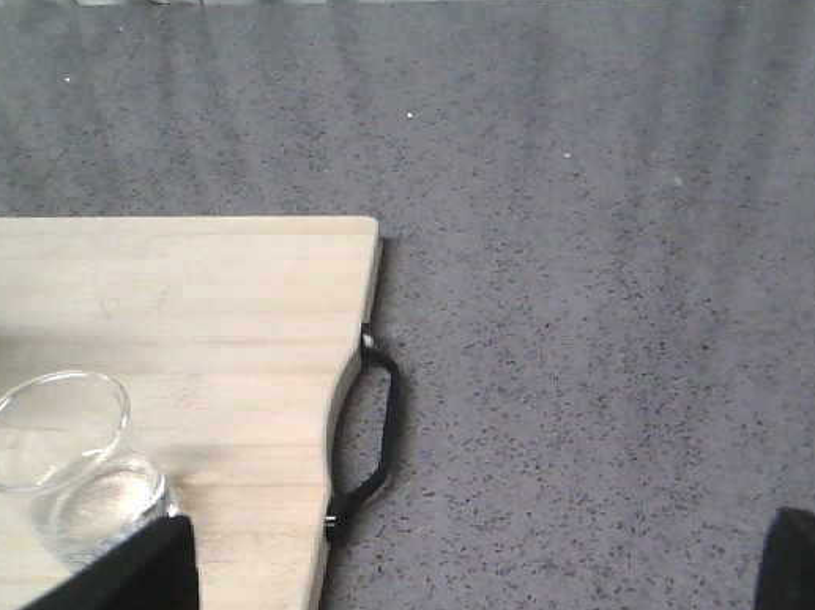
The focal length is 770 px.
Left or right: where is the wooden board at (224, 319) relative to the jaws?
The answer is left.

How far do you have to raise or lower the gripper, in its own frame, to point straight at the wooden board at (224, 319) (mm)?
Move 45 millimetres down.

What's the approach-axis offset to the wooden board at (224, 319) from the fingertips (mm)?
265 millimetres ahead.

